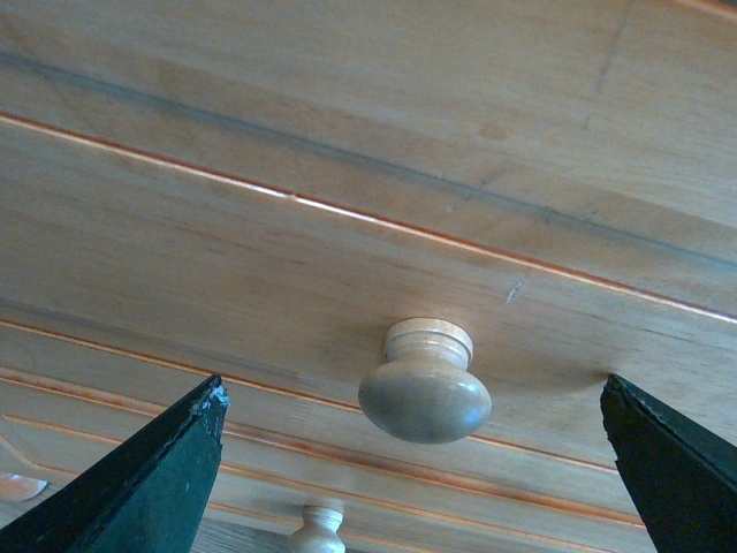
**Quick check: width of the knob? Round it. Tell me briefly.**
Probably around 2 centimeters.

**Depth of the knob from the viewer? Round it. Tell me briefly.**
The knob sits about 8 centimeters away.

